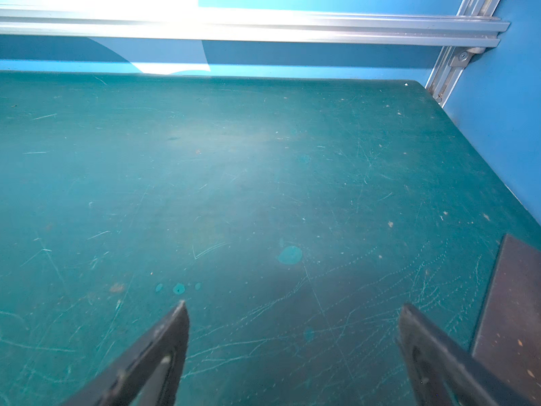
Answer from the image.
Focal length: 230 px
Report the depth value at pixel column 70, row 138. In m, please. 0.291 m, roughly.
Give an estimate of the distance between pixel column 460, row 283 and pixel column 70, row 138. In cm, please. Estimated: 42.9 cm.
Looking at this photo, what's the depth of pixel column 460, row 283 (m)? That's 0.172 m.
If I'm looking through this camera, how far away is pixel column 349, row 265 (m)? 0.185 m or so.
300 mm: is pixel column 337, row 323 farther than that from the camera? No
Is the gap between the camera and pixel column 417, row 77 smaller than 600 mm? Yes
